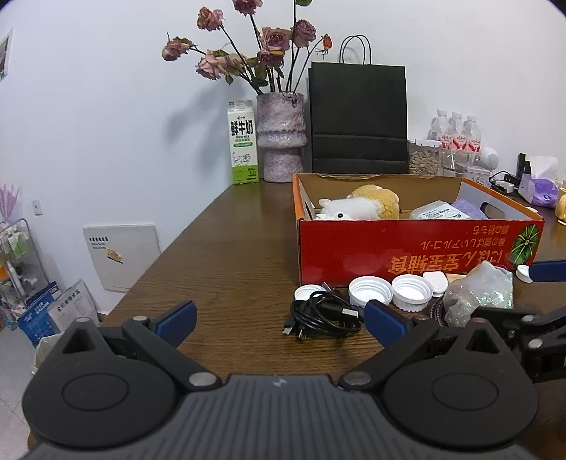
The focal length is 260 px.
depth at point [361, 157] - 0.644 m.
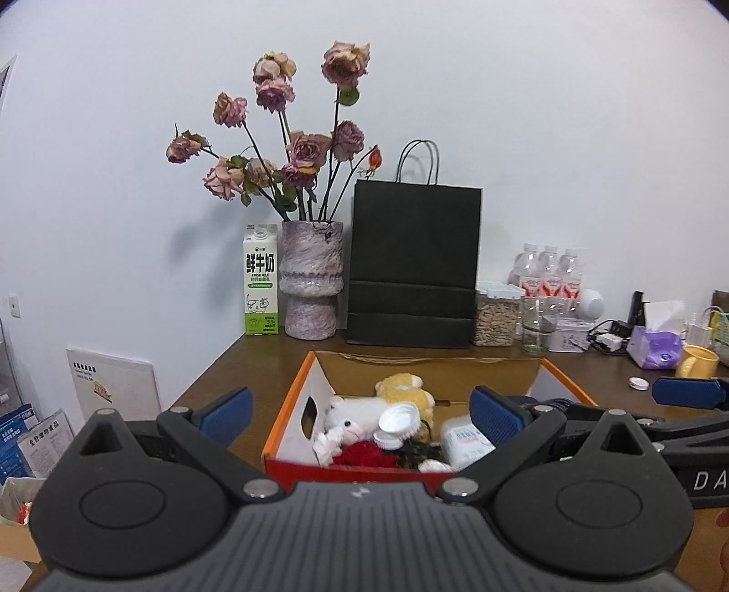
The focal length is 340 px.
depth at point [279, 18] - 0.622 m.
